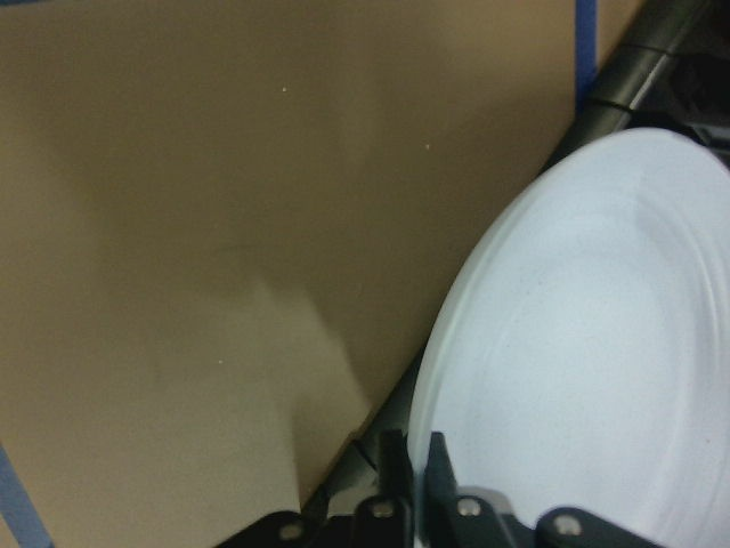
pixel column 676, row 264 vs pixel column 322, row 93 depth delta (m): 0.03
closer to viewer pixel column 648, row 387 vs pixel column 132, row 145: pixel column 132, row 145
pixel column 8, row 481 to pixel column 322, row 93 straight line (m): 0.17
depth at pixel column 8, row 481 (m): 0.18
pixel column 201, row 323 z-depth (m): 0.18
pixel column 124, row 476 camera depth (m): 0.19
